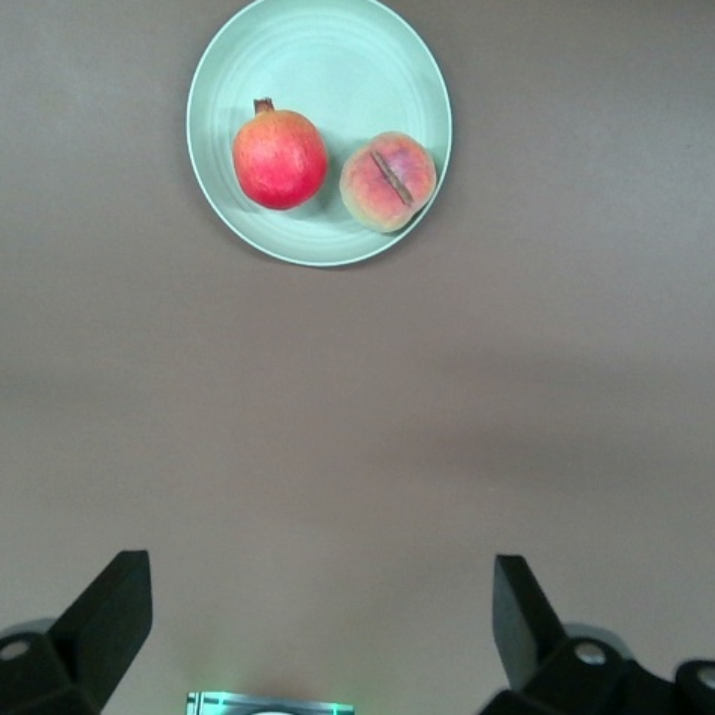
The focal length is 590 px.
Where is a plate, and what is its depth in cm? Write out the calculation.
Pixel: (329, 55)
Opposite edges: (187, 128), (451, 128)
Span in the image = 451 - 187 = 264 px
True span ≈ 23.0 cm
Depth = focal length · true span / span in the image = 590 · 23.0 / 264 = 51.4 cm
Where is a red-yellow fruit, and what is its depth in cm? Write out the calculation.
Pixel: (279, 156)
Opposite edges: (257, 203), (301, 115)
Span in the image = √((301 - 257)² + (203 - 115)²) = 98 px
True span ≈ 7.7 cm
Depth = focal length · true span / span in the image = 590 · 7.7 / 98 = 46.4 cm
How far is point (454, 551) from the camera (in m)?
0.626
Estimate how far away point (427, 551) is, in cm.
62.4
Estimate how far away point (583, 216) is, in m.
0.547
